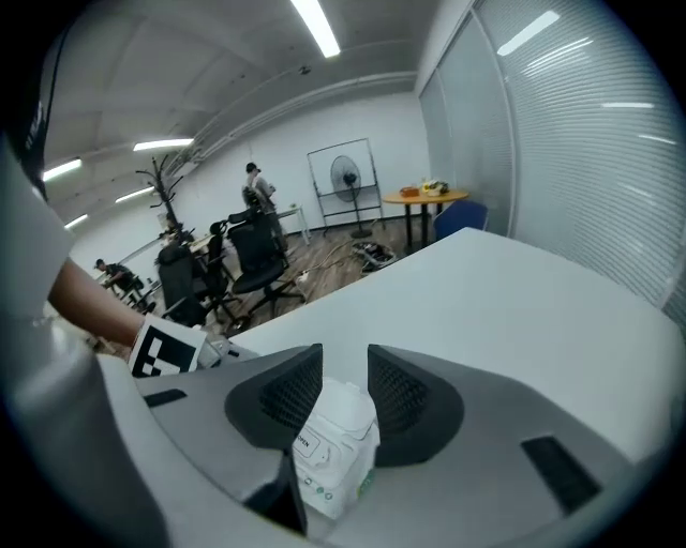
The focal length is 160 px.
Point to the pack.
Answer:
(337, 443)

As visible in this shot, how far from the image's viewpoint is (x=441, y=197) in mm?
1480

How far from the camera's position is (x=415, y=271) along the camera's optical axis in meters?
0.461

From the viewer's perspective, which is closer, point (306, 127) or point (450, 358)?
point (450, 358)

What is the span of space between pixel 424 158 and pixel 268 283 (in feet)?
11.551

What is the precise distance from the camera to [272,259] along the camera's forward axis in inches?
73.15

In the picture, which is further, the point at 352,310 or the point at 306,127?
the point at 306,127

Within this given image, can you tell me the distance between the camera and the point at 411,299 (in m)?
0.372

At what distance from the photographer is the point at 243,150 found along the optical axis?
10.806 feet

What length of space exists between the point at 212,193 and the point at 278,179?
2662 mm

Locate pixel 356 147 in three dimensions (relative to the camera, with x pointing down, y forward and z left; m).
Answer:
(-2.447, 2.770, -0.209)

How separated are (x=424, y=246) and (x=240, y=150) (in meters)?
4.983

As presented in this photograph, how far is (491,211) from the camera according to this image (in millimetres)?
1190

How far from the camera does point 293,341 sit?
1.095ft

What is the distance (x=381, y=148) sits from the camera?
110.23 inches

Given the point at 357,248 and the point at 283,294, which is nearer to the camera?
the point at 283,294

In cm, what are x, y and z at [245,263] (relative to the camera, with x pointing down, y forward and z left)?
(-7.5, 172.5, 116.6)

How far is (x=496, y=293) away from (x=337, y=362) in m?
0.397
